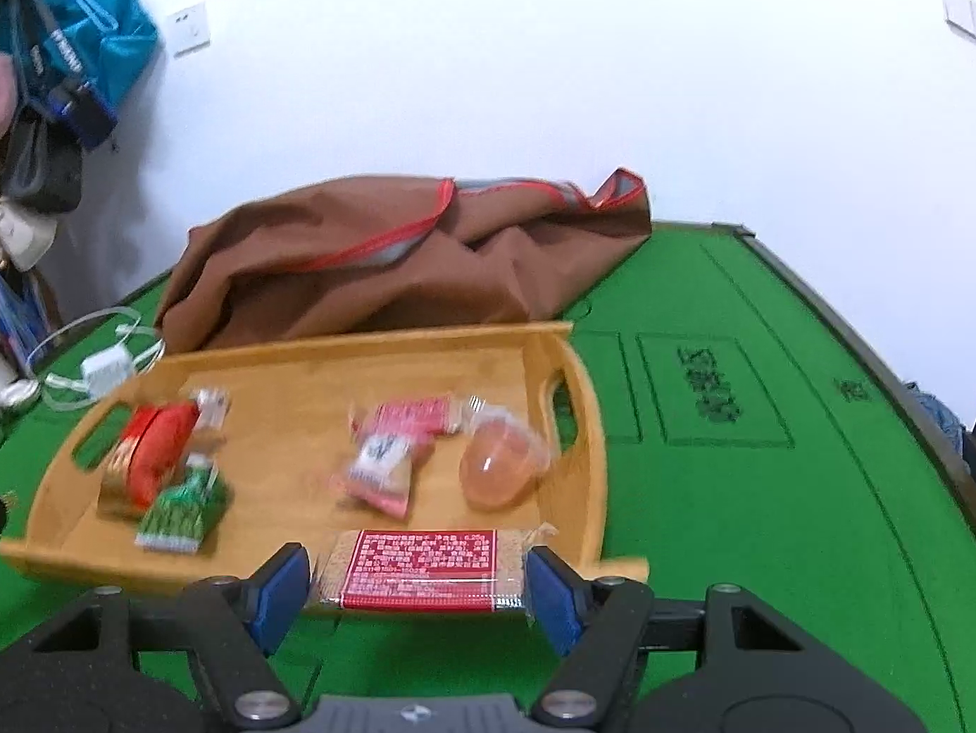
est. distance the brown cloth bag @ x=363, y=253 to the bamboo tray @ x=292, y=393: 0.121m
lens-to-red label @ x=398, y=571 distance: 0.144m
